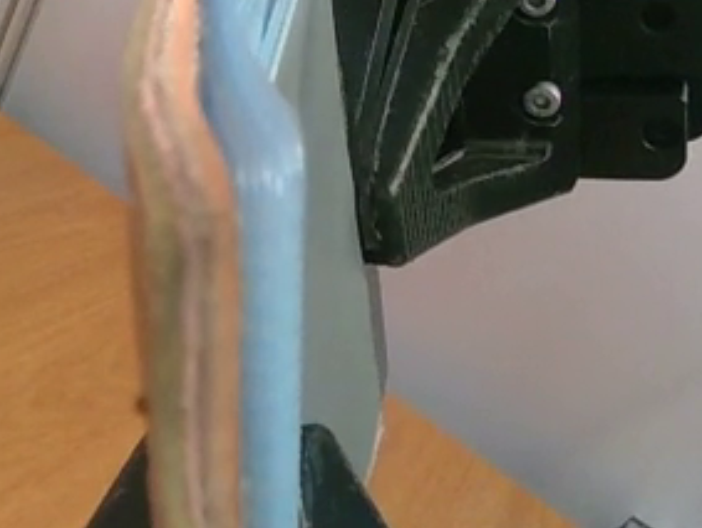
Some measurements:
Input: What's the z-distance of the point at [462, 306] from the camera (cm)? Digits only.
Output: 86.2
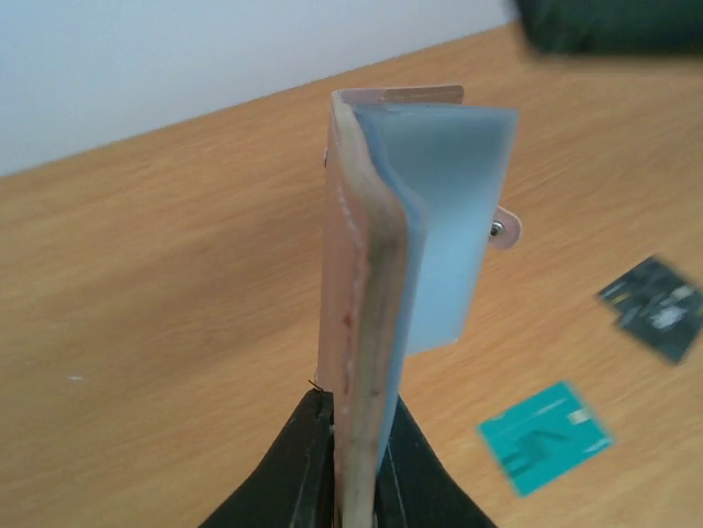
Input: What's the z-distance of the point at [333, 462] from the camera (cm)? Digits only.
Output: 7.1
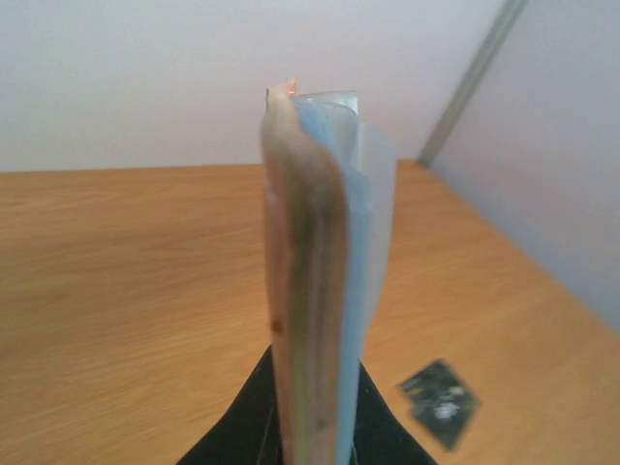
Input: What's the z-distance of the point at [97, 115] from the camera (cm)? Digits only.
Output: 50.6
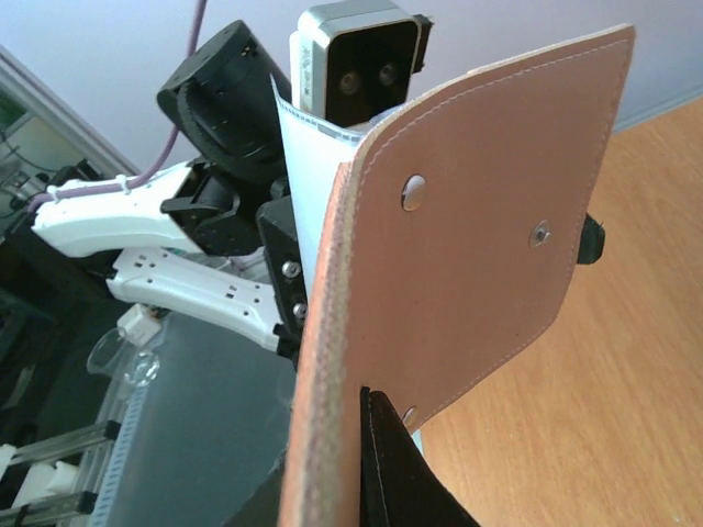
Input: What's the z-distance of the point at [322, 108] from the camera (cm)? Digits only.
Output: 16.8
